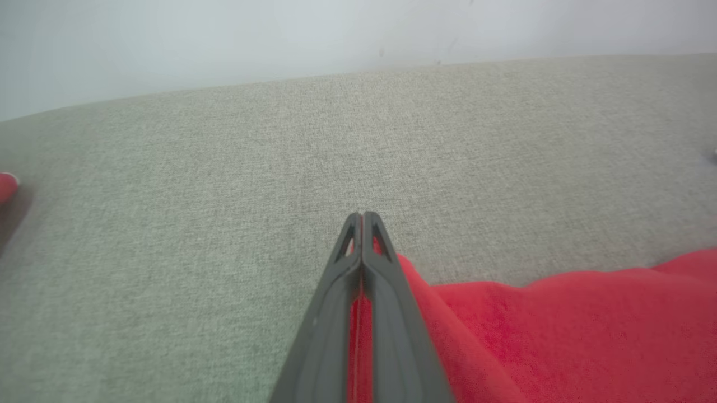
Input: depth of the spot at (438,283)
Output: 124 millimeters
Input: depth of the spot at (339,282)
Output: 78 millimeters
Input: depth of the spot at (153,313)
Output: 118 millimeters
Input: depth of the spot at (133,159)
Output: 169 millimeters
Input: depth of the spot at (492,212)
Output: 145 millimeters
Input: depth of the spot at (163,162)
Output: 167 millimeters
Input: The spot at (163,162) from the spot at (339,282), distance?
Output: 157 millimeters
